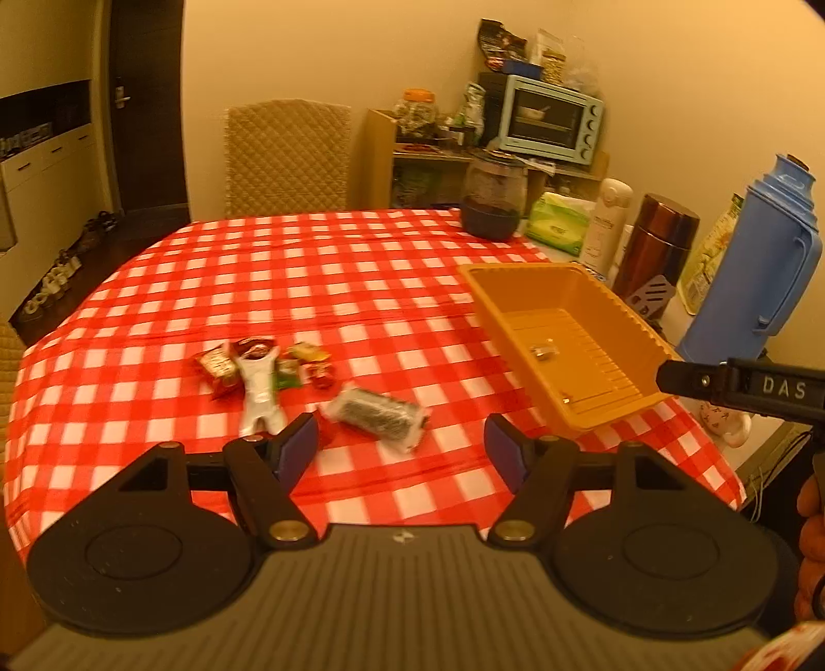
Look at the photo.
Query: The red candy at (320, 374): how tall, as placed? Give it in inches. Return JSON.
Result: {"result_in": 0.6}
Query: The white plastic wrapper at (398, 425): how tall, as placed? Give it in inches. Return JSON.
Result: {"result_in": 0.8}
